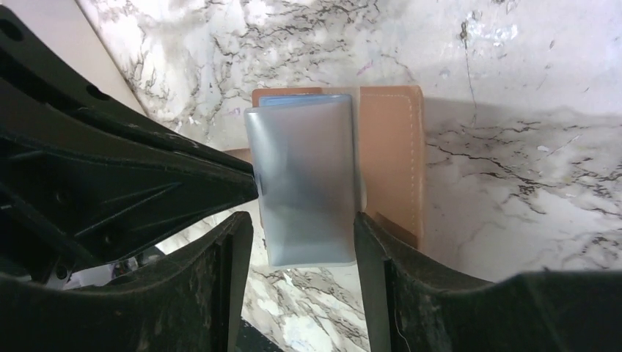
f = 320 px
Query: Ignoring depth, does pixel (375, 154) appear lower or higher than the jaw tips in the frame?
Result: In the frame, pixel (375, 154) appears higher than the jaw tips.
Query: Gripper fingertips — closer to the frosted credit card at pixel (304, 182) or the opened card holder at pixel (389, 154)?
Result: The frosted credit card is the nearer one.
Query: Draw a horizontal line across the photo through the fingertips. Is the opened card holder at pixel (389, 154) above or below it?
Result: The opened card holder at pixel (389, 154) appears above the fingertips in the photo.
